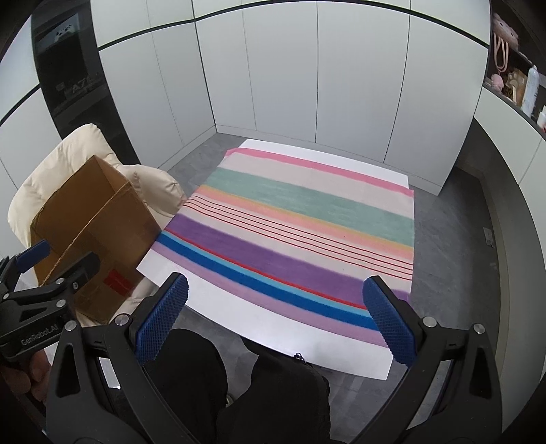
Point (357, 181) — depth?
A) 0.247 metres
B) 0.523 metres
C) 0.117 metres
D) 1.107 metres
B)
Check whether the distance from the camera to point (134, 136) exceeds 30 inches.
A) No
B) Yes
B)
